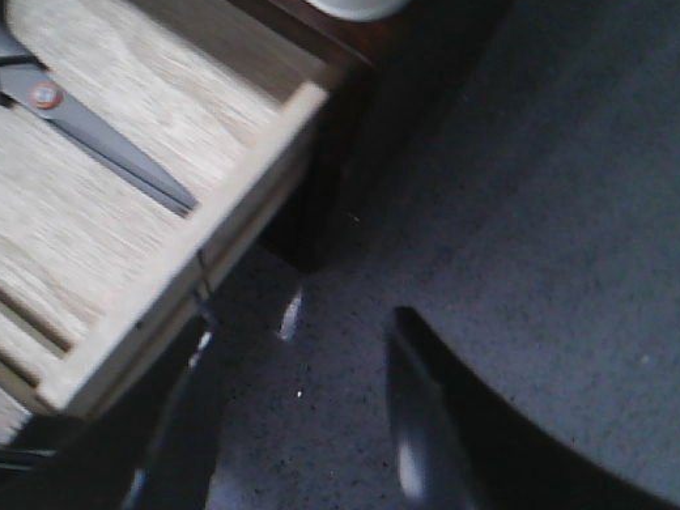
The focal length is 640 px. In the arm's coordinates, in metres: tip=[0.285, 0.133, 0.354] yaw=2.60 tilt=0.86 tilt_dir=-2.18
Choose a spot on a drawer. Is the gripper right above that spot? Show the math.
Drawer: pixel (38, 280)
Spot straight below the gripper: (274, 466)
Gap right in the image ≈ -0.084 m
Gap up in the image ≈ 0.050 m
Image right, in the arm's axes = (cos(yaw), sin(yaw)) = (cos(2.60), sin(2.60)) = (-0.857, 0.516)
Image up, in the arm's axes = (-sin(yaw), cos(yaw)) = (-0.516, -0.857)
Move = gap right × image right + gap up × image up = -0.084 × (-0.857, 0.516) + 0.050 × (-0.516, -0.857) = (0.046, -0.086) m
Goal = tip + move = (0.285, 0.133) + (0.046, -0.086) = (0.331, 0.047) m
Length of the move = √(0.046² + (-0.086)²) = 0.098 m
Lined up (within 0.02 m)? 0.098 ≥ 0.02, so no
